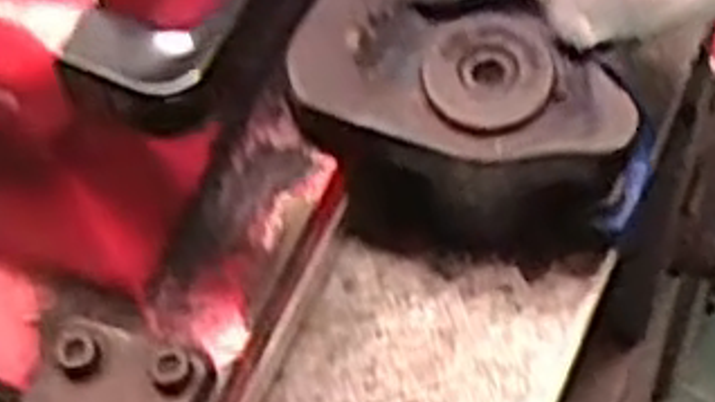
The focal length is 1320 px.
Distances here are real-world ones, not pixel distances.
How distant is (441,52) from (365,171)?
0.047 metres

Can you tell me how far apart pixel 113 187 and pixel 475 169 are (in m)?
0.112

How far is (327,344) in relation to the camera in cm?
46.0

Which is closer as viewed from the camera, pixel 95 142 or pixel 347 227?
pixel 95 142

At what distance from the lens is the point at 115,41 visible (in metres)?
0.365

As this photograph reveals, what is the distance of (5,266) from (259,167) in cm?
8.6

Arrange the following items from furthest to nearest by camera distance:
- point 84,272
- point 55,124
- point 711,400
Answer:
1. point 711,400
2. point 84,272
3. point 55,124

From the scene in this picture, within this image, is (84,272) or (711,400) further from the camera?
(711,400)

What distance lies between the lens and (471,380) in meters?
0.450

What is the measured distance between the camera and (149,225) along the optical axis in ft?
1.357

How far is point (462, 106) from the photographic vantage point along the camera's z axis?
16.42 inches

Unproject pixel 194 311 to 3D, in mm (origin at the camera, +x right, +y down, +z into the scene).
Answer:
(-51, 35, 422)

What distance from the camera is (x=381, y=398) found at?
450 mm

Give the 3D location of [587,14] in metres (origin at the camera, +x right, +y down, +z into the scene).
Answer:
(0.072, -0.059, 0.410)

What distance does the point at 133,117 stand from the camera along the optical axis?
0.369m

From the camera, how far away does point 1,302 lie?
1.418 ft

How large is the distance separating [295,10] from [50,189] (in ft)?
0.306

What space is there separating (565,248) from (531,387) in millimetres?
54

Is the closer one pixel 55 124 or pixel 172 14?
pixel 55 124

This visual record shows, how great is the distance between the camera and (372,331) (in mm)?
463

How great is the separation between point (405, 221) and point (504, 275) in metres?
0.041

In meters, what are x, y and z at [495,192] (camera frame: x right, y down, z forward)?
(0.045, -0.003, 0.431)

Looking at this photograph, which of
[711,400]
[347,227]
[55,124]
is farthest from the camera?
[711,400]
